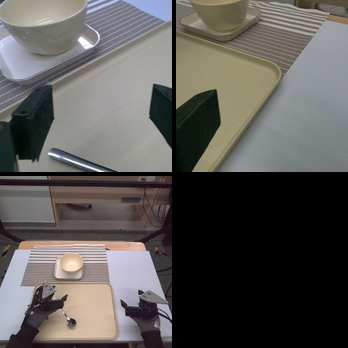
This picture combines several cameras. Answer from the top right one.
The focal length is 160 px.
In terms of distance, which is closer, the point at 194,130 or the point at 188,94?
the point at 194,130

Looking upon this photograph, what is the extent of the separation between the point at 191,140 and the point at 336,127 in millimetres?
162

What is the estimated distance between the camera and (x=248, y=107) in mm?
202

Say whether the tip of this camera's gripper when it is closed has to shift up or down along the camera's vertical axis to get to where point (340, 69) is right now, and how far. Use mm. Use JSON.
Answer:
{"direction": "up", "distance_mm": 34}

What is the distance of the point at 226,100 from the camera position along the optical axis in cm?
21.4

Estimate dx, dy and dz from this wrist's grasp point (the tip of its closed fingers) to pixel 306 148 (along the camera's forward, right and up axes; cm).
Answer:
(5.1, 2.8, -6.1)

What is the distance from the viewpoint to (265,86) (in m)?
0.226

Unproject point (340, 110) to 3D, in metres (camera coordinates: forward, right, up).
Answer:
(0.192, 0.102, -0.031)

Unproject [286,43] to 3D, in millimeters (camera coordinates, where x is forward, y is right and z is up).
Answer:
(309, 50, 85)

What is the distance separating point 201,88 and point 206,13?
15.8 cm

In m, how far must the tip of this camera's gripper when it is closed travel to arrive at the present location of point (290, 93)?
0.109

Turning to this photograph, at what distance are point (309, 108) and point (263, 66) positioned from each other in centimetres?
10.3

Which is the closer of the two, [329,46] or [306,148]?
[306,148]

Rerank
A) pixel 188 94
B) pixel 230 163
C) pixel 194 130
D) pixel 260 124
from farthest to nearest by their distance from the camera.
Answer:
1. pixel 188 94
2. pixel 260 124
3. pixel 230 163
4. pixel 194 130

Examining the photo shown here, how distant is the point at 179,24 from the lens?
39.4cm

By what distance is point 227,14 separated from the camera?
0.307m

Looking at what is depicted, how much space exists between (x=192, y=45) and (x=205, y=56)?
52 mm

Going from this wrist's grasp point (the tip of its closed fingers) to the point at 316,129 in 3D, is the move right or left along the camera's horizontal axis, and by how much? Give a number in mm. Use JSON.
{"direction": "right", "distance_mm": 44}

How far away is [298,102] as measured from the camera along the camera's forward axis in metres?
0.206

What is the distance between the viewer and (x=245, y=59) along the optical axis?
0.268 meters

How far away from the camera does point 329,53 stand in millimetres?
278

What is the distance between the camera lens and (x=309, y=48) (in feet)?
0.961

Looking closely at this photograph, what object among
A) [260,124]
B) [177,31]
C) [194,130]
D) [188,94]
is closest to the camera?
[194,130]

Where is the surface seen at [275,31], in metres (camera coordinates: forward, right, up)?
(0.343, 0.032, 0.120)

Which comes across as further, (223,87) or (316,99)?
(223,87)

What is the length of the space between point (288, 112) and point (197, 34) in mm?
274

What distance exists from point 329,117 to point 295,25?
25.3 centimetres
